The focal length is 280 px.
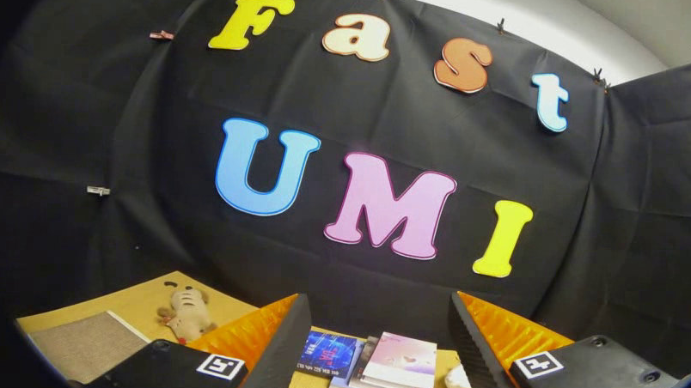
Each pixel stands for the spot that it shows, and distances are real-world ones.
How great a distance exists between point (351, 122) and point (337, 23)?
50.1cm

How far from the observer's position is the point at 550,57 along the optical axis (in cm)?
83.2

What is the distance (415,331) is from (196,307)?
69.5 centimetres

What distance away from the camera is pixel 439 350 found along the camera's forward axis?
71.2 centimetres

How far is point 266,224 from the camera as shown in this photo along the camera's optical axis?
89.3 centimetres

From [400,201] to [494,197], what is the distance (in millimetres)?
323

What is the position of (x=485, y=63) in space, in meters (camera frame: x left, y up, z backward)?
(-0.505, 0.565, -0.851)

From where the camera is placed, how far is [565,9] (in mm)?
838

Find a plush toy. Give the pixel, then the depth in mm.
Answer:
(186, 312), 575 mm

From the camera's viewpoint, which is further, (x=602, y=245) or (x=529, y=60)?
(x=529, y=60)

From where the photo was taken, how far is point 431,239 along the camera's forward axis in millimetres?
843

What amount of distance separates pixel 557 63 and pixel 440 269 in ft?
3.631

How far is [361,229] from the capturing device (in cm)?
86.5

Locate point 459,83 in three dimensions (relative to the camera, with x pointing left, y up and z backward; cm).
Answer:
(-38.9, 44.7, -86.0)

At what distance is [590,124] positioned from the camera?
0.800 metres

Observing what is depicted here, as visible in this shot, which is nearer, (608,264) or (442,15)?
(608,264)

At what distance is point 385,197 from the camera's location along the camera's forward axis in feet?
2.813
